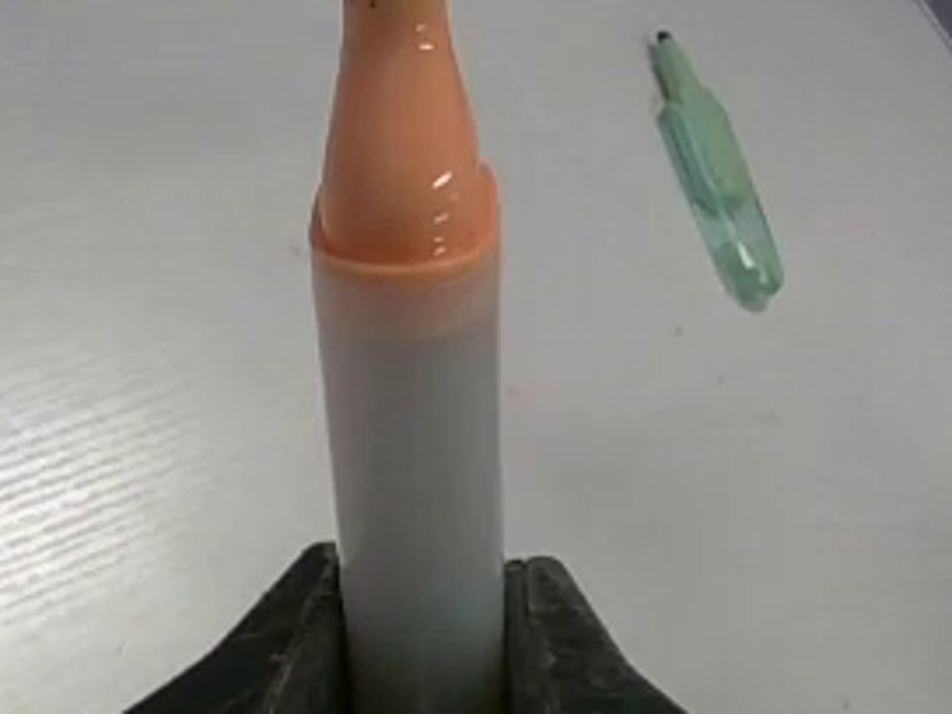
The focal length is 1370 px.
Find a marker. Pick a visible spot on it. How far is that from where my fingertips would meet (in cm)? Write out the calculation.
Where the fingertips would meet: at (435, 578), depth ≈ 14.9 cm
Marker: at (404, 232), depth ≈ 9.6 cm
Ahead = object depth - fingertip depth = 9.6 - 14.9 = -5.3 cm
Right of the fingertips ≈ 0.0 cm
Down from the fingertips ≈ -3.0 cm
Total distance = √(ahead² + right² + down²) = √((-5.3)² + 0.0² + (-3.0)²) = 6.1 cm
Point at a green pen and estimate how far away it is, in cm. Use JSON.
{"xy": [694, 120], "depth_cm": 50.6}
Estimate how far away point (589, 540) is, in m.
0.40
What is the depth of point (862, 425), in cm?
49.3
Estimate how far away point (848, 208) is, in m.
0.56
